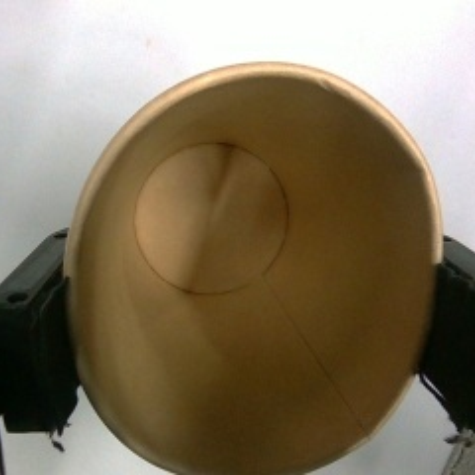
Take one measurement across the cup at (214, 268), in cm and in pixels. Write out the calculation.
Actual span ~ 6.6 cm
Endpoints: (66, 268), (434, 268)
Span in the image = 434 - 66 = 368 px
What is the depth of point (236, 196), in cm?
14.4
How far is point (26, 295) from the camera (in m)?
0.07
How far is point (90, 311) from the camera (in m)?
0.08
